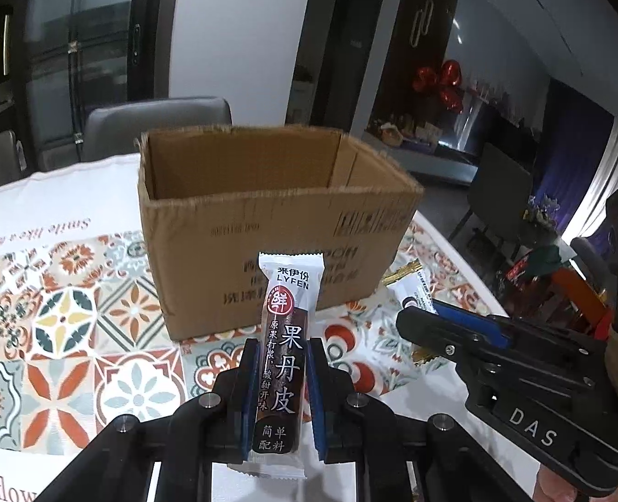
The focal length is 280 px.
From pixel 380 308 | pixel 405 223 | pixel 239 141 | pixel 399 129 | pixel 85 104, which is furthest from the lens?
pixel 399 129

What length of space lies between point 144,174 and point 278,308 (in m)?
0.132

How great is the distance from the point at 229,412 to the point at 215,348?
0.186 m

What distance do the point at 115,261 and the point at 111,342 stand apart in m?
0.119

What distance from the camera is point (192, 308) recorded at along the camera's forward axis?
21.1cm

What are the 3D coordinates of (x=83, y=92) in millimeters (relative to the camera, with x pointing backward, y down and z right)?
(-889, -823, -1065)

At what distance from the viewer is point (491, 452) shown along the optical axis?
204 mm

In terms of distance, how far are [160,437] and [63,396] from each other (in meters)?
0.214

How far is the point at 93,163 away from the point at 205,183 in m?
0.419

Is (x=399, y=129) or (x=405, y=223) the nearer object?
(x=405, y=223)

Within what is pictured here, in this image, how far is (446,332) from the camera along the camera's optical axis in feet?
0.404

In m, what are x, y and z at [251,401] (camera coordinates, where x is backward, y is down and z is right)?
(-0.085, 0.051, -0.019)

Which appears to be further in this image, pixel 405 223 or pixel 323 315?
pixel 323 315

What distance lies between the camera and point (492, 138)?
296.7 centimetres

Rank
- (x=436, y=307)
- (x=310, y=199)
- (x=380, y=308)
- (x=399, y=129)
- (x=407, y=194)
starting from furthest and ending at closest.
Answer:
(x=399, y=129)
(x=380, y=308)
(x=407, y=194)
(x=310, y=199)
(x=436, y=307)

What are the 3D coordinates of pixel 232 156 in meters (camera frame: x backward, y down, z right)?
(-0.287, -0.104, -0.081)

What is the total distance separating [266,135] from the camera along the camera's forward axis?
0.290 meters

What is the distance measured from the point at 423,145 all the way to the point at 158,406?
2673 millimetres

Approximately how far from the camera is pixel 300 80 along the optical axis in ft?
10.080

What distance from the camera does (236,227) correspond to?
178mm

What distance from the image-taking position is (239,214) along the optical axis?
172mm

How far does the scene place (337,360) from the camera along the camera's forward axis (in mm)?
263

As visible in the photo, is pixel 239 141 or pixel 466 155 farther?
pixel 466 155
